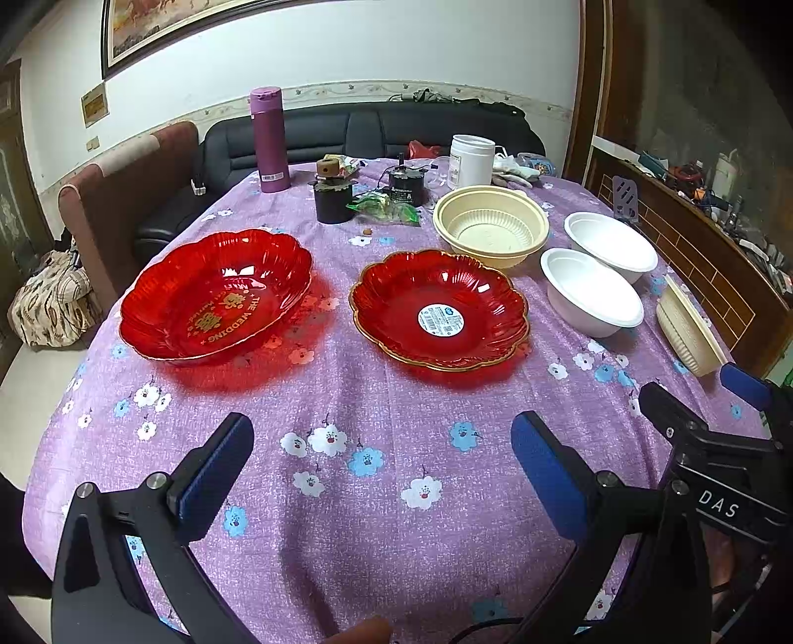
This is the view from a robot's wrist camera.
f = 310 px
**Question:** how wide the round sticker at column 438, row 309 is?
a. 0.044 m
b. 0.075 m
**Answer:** a

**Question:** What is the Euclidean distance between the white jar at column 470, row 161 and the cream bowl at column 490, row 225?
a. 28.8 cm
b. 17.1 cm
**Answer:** b

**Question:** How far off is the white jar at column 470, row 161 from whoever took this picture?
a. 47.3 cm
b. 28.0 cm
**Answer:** a

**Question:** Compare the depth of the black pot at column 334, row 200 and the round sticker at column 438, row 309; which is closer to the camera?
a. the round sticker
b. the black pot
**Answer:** a

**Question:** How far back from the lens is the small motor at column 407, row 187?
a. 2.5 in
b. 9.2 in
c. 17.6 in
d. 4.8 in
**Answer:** c

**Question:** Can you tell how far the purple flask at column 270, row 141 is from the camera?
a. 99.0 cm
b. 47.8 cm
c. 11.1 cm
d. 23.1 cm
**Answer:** b

